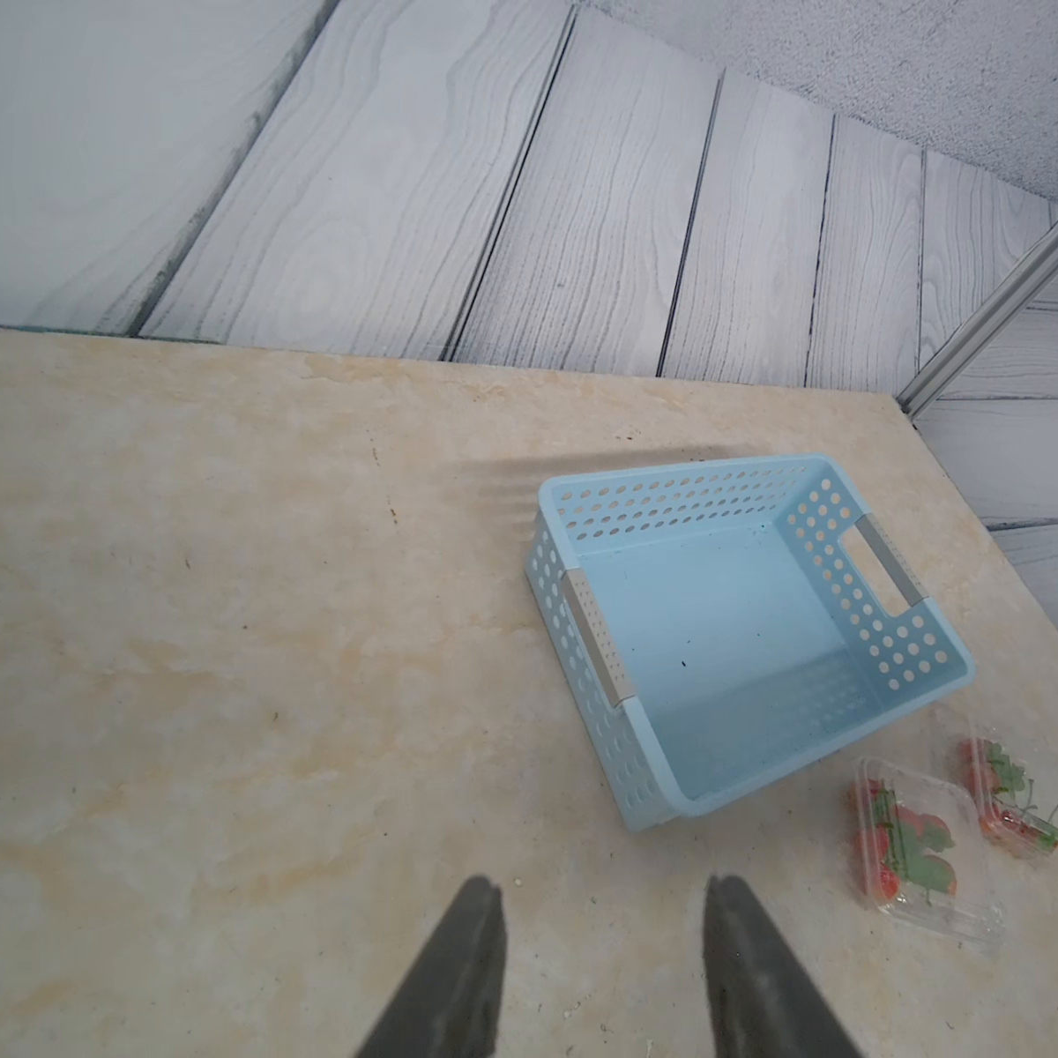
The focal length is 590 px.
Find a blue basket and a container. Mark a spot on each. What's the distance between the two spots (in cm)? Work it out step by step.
Blue basket: at (735, 651), depth ≈ 46.1 cm
Container: at (917, 846), depth ≈ 39.9 cm
Gap across the image ≈ 15.4 cm
Depth gap = 46.1 - 39.9 = 6.2 cm
Distance = √(gap across the image² + depth gap²) = √(15.4² + 6.2²) = 16.6 cm
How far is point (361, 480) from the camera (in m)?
0.423
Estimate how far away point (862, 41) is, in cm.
47.4
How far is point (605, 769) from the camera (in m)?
0.370
